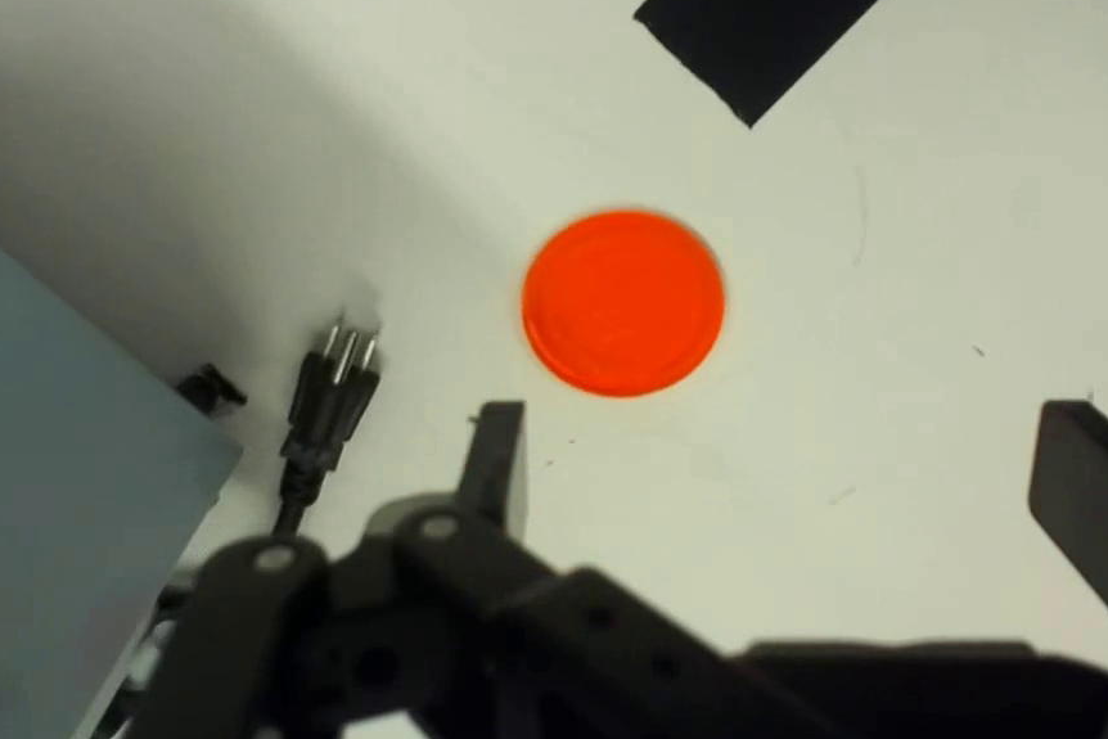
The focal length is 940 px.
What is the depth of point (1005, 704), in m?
0.089
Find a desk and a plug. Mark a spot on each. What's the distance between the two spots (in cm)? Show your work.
Desk: pixel (897, 283), depth ~ 31.2 cm
Plug: pixel (323, 420), depth ~ 31.1 cm
Gap in the image plane ~ 19.5 cm
Depth gap = 31.2 - 31.1 = 0.1 cm
Distance = sqrt(gap in the image plane**2 + depth gap**2) = sqrt(19.5**2 + 0.1**2) = 19.5 cm
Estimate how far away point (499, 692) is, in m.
0.097
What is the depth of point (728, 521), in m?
0.351
